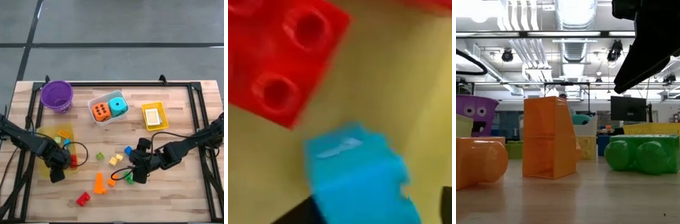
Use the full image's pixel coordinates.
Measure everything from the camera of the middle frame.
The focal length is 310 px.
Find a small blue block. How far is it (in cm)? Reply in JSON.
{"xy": [362, 201], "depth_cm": 8.0}
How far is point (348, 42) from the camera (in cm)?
9.3
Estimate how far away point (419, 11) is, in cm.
9.3
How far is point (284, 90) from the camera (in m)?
0.075
